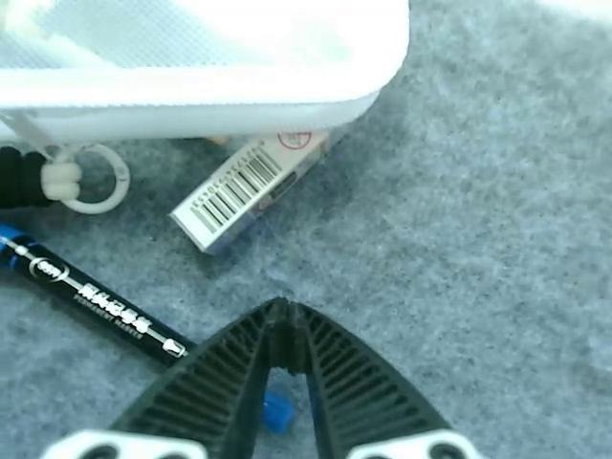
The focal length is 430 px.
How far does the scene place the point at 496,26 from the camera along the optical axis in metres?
0.148

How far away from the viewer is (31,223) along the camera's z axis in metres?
0.141

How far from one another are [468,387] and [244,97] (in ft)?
0.345

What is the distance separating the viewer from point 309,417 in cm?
13.0

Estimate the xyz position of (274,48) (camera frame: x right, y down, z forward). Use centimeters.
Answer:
(-1.4, -6.1, 14.5)

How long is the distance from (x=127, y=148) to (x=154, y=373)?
0.239 feet

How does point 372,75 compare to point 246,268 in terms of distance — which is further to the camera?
point 246,268

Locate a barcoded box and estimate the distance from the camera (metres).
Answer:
(251, 186), 0.125 metres

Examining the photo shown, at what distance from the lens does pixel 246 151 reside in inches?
4.97

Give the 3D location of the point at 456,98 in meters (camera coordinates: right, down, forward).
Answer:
(0.046, -0.043, 0.143)

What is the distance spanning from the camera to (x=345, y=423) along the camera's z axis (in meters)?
0.083

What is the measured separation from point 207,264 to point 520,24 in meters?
0.133

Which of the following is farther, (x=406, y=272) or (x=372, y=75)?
(x=406, y=272)

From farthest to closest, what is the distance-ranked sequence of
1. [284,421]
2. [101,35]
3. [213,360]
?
[101,35], [284,421], [213,360]

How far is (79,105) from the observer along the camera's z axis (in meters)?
0.107

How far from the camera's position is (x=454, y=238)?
13.6 cm

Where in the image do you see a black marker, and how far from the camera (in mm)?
(97, 301), 127 mm

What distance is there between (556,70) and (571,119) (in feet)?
0.058

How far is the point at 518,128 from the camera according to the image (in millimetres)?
141
